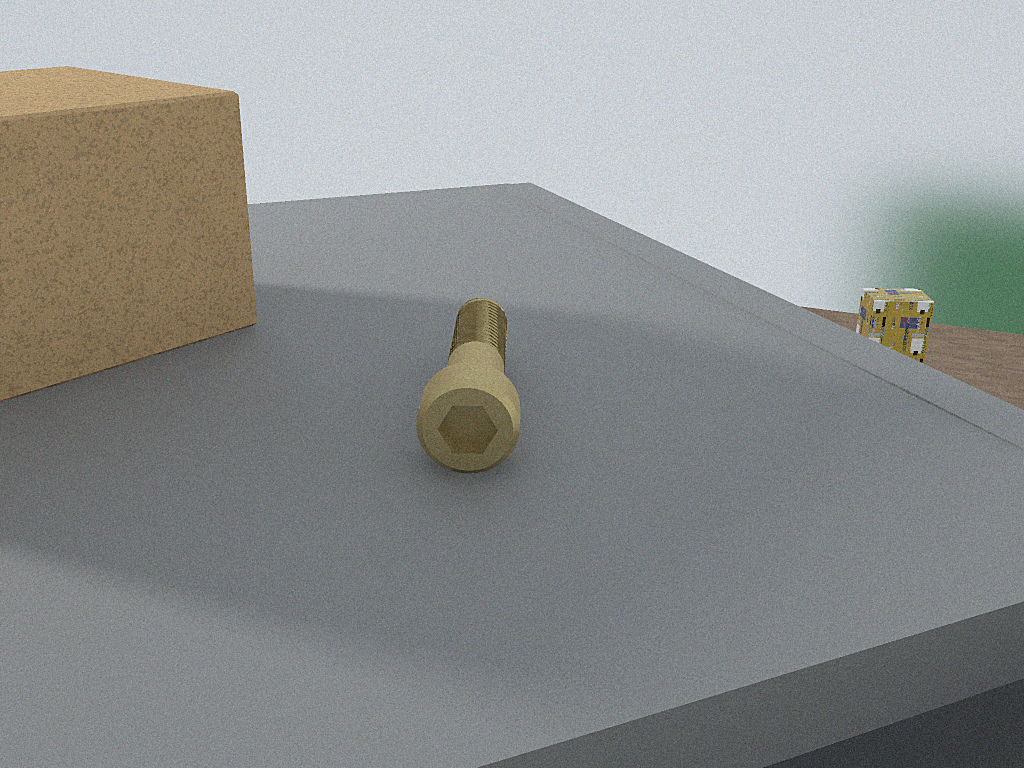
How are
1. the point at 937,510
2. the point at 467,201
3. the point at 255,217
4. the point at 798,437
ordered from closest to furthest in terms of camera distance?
the point at 937,510 → the point at 798,437 → the point at 255,217 → the point at 467,201

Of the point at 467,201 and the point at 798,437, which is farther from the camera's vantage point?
the point at 467,201

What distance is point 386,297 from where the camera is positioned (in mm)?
291

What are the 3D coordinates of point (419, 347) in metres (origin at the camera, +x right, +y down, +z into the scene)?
(-0.022, -0.009, 0.256)

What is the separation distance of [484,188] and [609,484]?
0.249 meters

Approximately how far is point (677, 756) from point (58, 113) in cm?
17.0

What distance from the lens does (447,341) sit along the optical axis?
0.853ft

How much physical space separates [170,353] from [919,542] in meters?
0.167

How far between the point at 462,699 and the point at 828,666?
0.050m

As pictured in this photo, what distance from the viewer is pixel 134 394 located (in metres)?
0.227

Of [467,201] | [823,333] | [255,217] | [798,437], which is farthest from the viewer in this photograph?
[467,201]

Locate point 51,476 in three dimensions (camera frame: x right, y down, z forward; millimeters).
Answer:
(-83, 17, 193)

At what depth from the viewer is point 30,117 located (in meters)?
0.212

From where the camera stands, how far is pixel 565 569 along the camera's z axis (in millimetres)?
166

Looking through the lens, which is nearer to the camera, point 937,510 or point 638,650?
point 638,650

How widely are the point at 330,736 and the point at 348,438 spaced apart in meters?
0.085

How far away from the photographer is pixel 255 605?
0.156 m

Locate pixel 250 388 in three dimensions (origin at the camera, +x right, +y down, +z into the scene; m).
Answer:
(-0.056, 0.001, 0.231)

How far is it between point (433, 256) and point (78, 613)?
0.194 meters

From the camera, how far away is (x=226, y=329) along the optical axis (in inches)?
10.30

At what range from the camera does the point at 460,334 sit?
0.224 metres

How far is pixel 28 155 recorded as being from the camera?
213mm
